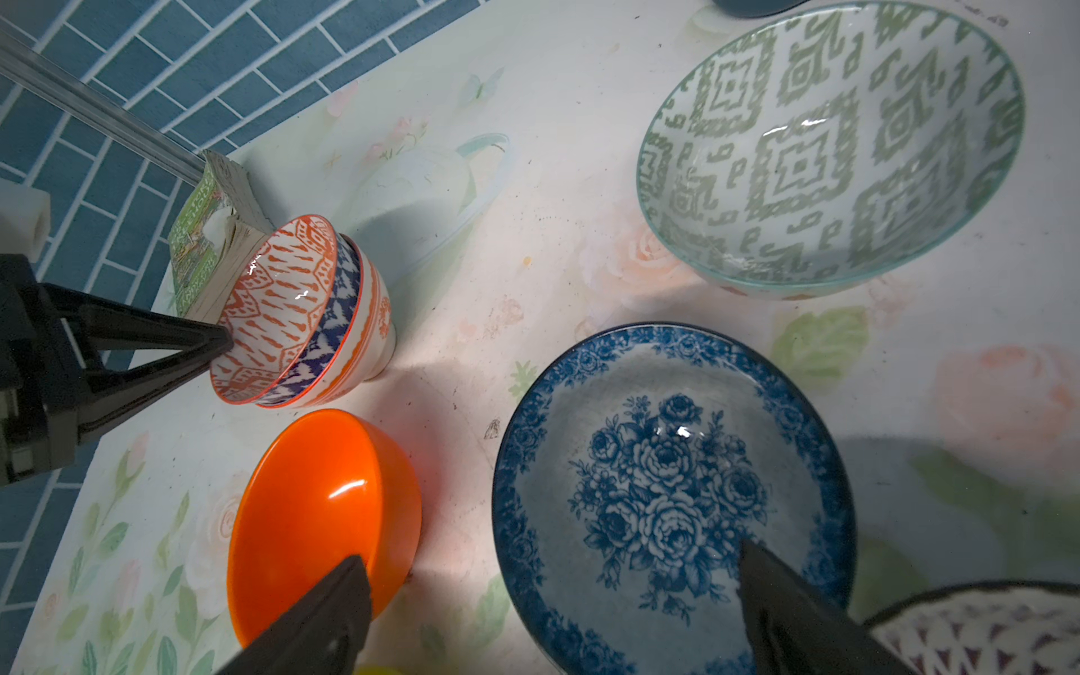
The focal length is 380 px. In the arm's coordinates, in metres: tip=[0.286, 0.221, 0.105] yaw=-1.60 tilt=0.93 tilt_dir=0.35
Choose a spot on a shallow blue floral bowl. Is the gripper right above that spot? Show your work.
Shallow blue floral bowl: at (669, 451)
Where the gripper would land: (633, 544)
Error right in the picture ≈ 0.019 m
Error up in the picture ≈ 0.037 m
Picture right, in the arm's axes = (cos(yaw), sin(yaw)) = (cos(-1.60), sin(-1.60)) = (-0.029, -1.000)
Picture up, in the arm's axes = (-sin(yaw), cos(yaw)) = (1.000, -0.029)
Move = error right × picture right + error up × picture up = 0.019 × (-0.029, -1.000) + 0.037 × (1.000, -0.029) = (0.036, -0.020) m
New position = tip + move = (0.286, 0.221) + (0.036, -0.020) = (0.322, 0.201) m
Distance to move = √(0.036² + (-0.020)²) = 0.041 m
Lined up (within 0.02 m)? 0.041 ≥ 0.02, so no
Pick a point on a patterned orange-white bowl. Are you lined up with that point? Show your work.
Patterned orange-white bowl: at (283, 289)
Where the gripper would land: (633, 544)
Error right in the picture ≈ -0.226 m
Error up in the picture ≈ 0.148 m
Picture right, in the arm's axes = (cos(yaw), sin(yaw)) = (cos(-1.60), sin(-1.60)) = (-0.029, -1.000)
Picture up, in the arm's axes = (-sin(yaw), cos(yaw)) = (1.000, -0.029)
Move = error right × picture right + error up × picture up = -0.226 × (-0.029, -1.000) + 0.148 × (1.000, -0.029) = (0.155, 0.222) m
New position = tip + move = (0.286, 0.221) + (0.155, 0.222) = (0.441, 0.443) m
Distance to move = √(0.155² + 0.222²) = 0.271 m
Lined up (within 0.02 m)? 0.271 ≥ 0.02, so no
